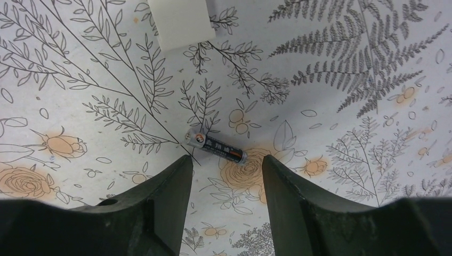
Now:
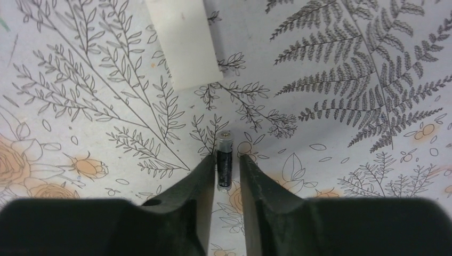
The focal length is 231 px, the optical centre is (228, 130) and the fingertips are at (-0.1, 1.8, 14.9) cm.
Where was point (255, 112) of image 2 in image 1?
[247, 76]
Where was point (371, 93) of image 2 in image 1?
[360, 55]
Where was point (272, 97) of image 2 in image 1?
[265, 59]
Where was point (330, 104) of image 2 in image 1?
[322, 67]
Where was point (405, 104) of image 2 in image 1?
[390, 67]
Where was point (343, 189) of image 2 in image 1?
[331, 156]
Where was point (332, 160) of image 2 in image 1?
[322, 126]
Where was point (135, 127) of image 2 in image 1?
[117, 96]
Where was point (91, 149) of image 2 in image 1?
[65, 123]
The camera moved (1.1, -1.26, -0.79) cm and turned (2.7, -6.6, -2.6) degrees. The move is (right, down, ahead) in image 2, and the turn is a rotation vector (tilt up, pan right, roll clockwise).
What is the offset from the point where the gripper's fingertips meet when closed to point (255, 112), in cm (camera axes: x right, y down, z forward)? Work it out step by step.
Match in image 1: (247, 76)
Lens distortion: small
With the camera's turn undone = (247, 76) rotated by (-2.7, 6.6, 2.6) degrees = (276, 88)
Shift in y = 88 − 112 = -24 px
Pixels from centre = 88 − 130 = -42 px
Depth = (focal length × move down − pixels from centre × move ahead) / shift = (231 × (-1.26) − (-42) × (-0.79)) / (-24) = (-291.06 − 33.18) / (-24) = -324.24 / (-24) = 13.5 cm
Right of the camera = (x − centre x) × depth / focal length = (255 − 228) × 13.5 / 231 = 1.6 cm
Down from the camera = (y − centre y) × depth / focal length = (112 − 130) × 13.5 / 231 = -1.1 cm
From the fingertips = (right, down, depth) − fingertips = (1.6, -1.1, 13.5) − (-0.1, 1.8, 14.9) = (1.7, -2.9, -1.4) cm
If I closed now, would that point be between the fingertips? no
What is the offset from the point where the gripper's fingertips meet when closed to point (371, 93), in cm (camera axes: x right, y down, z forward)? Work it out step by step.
Match in image 1: (360, 55)
Lens distortion: small
With the camera's turn undone = (360, 55) rotated by (-2.7, 6.6, 2.6) degrees = (399, 69)
Shift in x = 399 − 371 = 28 px
Pixels from centre = 399 − 228 = 171 px
Depth = (focal length × move right − pixels from centre × move ahead) / shift = (231 × 1.1 − 171 × (-0.79)) / 28 = (254.1 − (-135.09)) / 28 = 389.19 / 28 = 13.9 cm
Right of the camera = (x − centre x) × depth / focal length = (371 − 228) × 13.9 / 231 = 8.6 cm
Down from the camera = (y − centre y) × depth / focal length = (93 − 130) × 13.9 / 231 = -2.2 cm
From the fingertips = (right, down, depth) − fingertips = (8.6, -2.2, 13.9) − (-0.1, 1.8, 14.9) = (8.7, -4.0, -1.0) cm
If I closed now, would that point be between the fingertips? no
